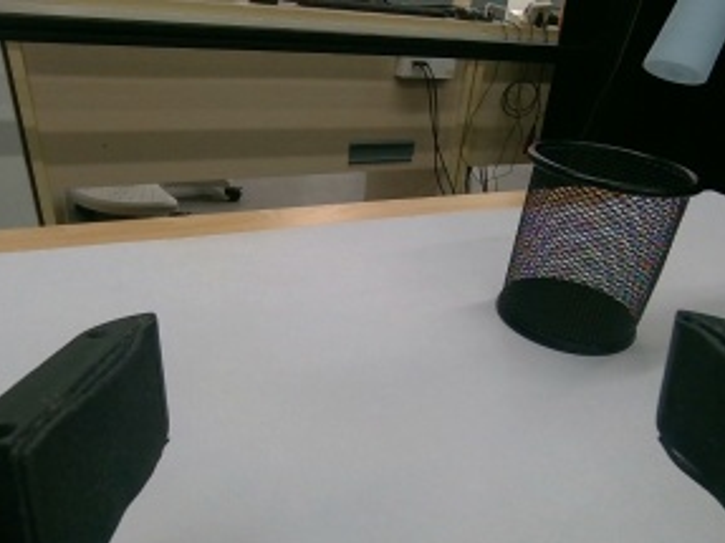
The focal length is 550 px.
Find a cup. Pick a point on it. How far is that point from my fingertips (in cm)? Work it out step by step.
Where the fingertips would meet: at (398, 339), depth ≈ 11.4 cm
Cup: at (610, 195), depth ≈ 26.0 cm
Ahead = object depth - fingertip depth = 26.0 - 11.4 = 14.6 cm
Right of the fingertips ≈ 11.3 cm
Down from the fingertips ≈ -5.9 cm
Total distance = √(ahead² + right² + down²) = √(14.6² + 11.3² + (-5.9)²) = 19.4 cm
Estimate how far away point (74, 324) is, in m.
0.290
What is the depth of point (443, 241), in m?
0.433
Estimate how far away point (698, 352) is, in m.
0.084
